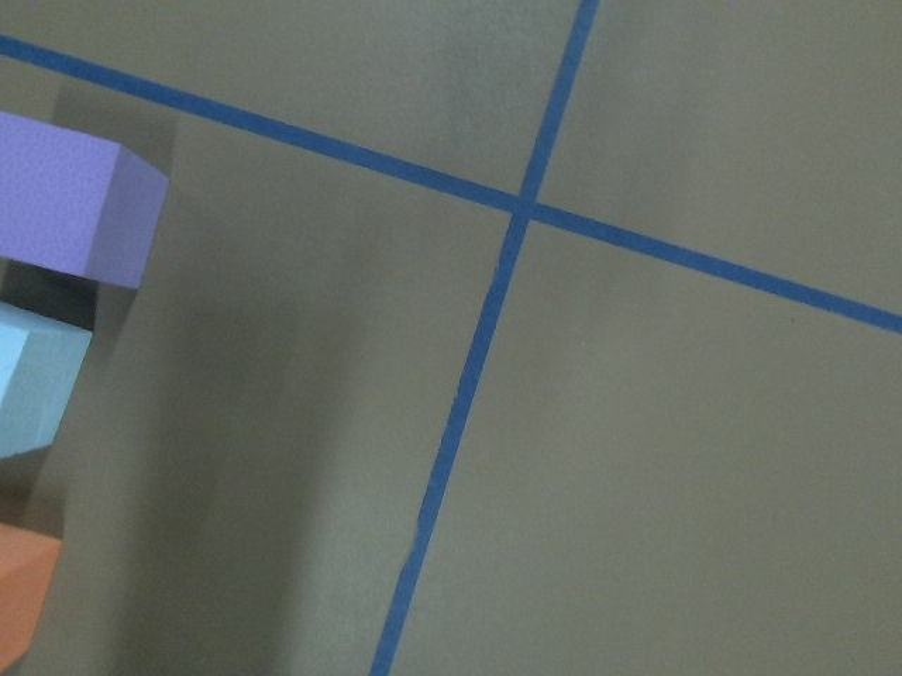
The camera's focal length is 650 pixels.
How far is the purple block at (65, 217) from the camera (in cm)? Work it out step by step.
Actual size ≈ 5.9 cm
Endpoints: (52, 268), (87, 136)
Size in the image = √((87 - 52)² + (268 - 136)²) = 137 px
Depth = focal length · actual size / size in the image = 650 · 5.9 / 137 = 28.0 cm
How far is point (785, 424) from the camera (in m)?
0.363
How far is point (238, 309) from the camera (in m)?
0.340
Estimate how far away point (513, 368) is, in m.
0.351
